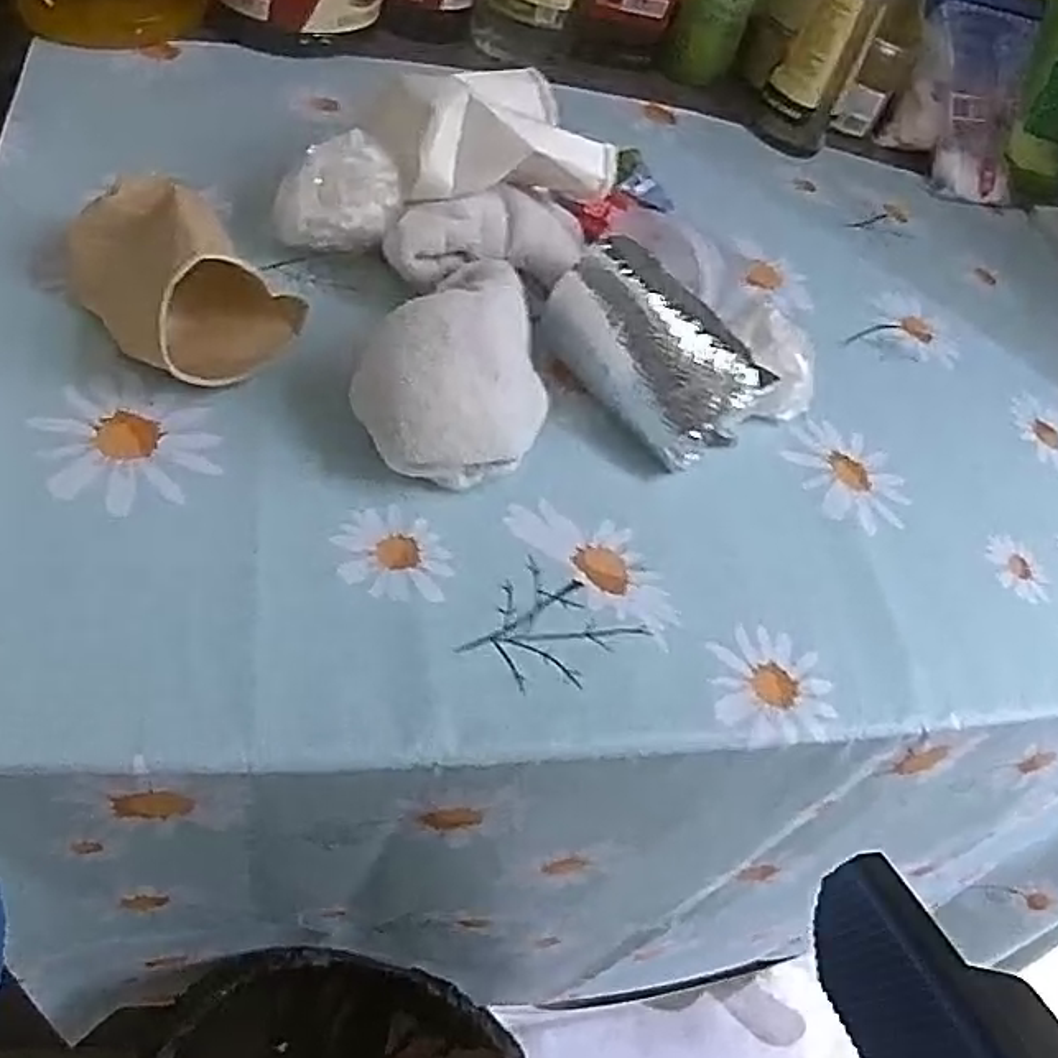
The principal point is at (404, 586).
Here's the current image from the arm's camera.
Input: Write the position of the crushed brown paper cup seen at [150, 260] relative to the camera as x, y, z, in inches, using the axes x right, y up, z backward.
Output: (-3.6, 4.4, -13.0)
Input: Give the 3D coordinates of the silver foil wrapper relative to the camera origin, in inches, with the axis convention x right, y up, z backward.
Output: (3.1, 3.8, -14.6)
